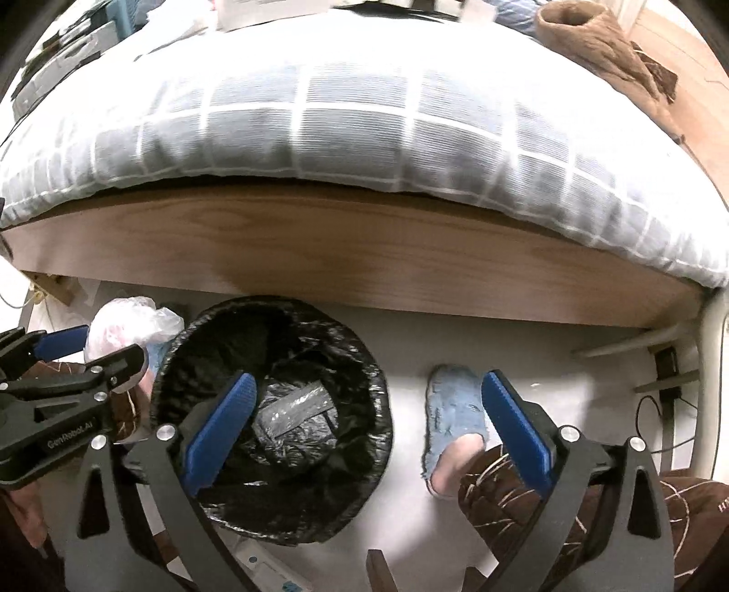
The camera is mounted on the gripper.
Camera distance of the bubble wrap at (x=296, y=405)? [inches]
Its depth is about 16.9in.
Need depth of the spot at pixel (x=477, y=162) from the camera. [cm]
11.9cm or so.
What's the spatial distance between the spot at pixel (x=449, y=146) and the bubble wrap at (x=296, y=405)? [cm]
About 43.3cm.
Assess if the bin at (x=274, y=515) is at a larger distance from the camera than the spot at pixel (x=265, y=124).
Yep
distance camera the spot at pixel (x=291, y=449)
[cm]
The camera is 42.6cm from the spot at pixel (x=291, y=449).
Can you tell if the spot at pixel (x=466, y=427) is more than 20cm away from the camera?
Yep
